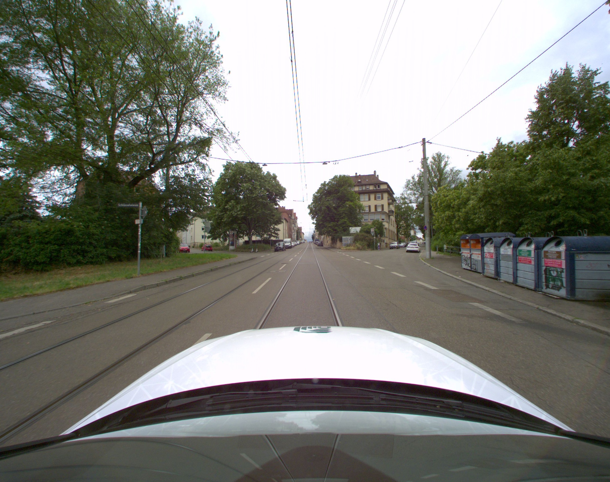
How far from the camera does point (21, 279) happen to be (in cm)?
1064

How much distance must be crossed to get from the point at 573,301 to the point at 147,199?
63.6ft

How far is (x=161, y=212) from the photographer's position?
15.2 meters

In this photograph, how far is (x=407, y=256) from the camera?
24.1m

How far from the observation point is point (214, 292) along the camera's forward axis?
7.16m

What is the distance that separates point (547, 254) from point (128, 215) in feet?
63.2

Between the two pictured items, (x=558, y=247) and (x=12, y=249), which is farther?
(x=12, y=249)

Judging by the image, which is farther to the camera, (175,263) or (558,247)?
(175,263)

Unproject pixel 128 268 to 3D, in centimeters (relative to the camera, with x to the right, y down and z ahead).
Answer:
(-919, 146, 1161)

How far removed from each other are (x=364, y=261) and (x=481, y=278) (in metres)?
9.10

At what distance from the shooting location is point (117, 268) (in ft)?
38.8

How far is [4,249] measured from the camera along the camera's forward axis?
10.6m

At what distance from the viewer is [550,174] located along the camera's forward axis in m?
9.92

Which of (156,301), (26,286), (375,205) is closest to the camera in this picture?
(156,301)

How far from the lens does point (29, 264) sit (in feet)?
35.6

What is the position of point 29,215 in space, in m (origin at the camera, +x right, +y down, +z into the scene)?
(-40.41, -3.44, 33.01)

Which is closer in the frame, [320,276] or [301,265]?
[320,276]

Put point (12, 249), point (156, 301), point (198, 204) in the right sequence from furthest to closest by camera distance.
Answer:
1. point (198, 204)
2. point (12, 249)
3. point (156, 301)

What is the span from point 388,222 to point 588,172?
181 ft

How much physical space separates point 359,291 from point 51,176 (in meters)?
13.6

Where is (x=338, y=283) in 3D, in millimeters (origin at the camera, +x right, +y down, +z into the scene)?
(1082, 1586, 8474)

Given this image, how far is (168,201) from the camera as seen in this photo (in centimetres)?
1689

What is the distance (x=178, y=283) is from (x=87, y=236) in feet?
23.8
